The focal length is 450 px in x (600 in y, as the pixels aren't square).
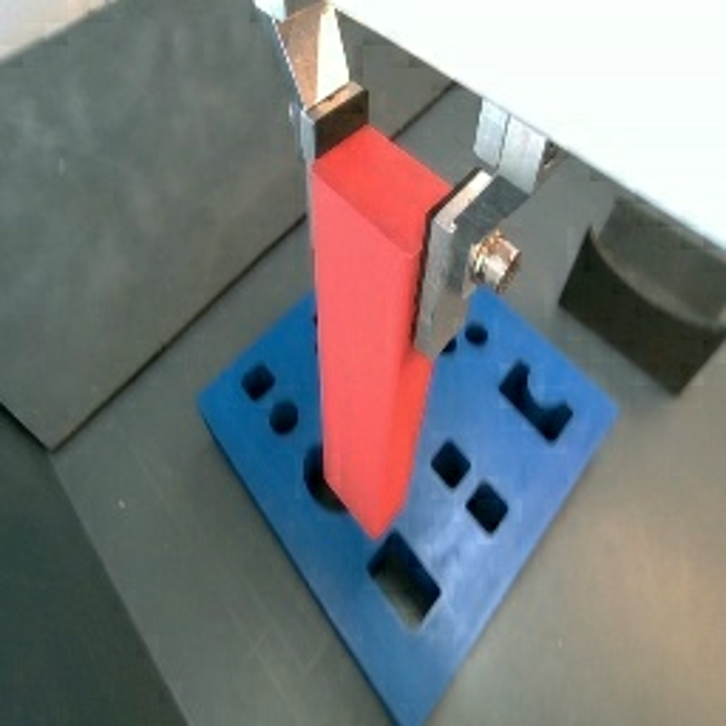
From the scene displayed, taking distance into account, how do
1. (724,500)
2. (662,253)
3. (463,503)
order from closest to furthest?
(463,503) < (724,500) < (662,253)

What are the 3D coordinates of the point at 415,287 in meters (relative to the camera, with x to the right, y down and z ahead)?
(0.018, -0.017, 0.128)

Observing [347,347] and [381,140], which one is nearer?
[381,140]

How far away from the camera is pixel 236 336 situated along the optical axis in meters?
0.426

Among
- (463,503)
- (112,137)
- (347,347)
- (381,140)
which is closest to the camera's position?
(381,140)

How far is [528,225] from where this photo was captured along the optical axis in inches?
18.81

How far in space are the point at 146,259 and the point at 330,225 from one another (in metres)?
0.328

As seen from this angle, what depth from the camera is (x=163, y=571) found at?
335 millimetres

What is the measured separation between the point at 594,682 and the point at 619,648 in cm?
2.7

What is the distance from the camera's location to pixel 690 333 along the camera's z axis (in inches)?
13.72

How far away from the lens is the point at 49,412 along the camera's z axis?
0.370 meters

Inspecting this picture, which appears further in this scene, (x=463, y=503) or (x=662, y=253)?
(x=662, y=253)

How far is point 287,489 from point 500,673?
0.173 metres

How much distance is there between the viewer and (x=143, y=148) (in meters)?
0.397

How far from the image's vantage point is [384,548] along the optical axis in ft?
1.000

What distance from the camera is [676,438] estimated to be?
1.210 ft

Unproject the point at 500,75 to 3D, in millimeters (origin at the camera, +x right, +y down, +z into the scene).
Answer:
(25, -38, 77)

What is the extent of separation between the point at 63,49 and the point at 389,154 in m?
0.364

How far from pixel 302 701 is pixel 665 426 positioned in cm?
33.5

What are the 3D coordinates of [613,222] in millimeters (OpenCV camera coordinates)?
(262, -109, 444)

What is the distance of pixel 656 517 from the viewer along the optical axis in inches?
13.45

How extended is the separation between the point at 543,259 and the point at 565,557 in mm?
231

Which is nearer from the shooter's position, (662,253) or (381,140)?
(381,140)
